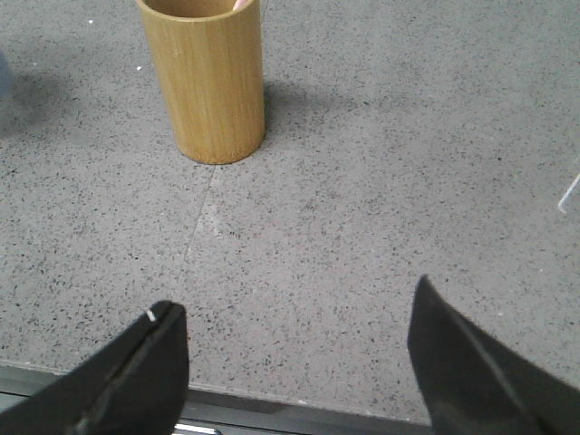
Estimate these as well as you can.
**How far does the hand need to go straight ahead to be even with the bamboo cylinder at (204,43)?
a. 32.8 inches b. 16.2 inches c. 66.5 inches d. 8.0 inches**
d

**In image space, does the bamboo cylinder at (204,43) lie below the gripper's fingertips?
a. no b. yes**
a

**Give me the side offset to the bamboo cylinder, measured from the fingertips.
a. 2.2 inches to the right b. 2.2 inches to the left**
b

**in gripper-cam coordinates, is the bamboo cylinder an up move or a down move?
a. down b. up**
b

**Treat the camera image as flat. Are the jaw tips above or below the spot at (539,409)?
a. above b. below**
a

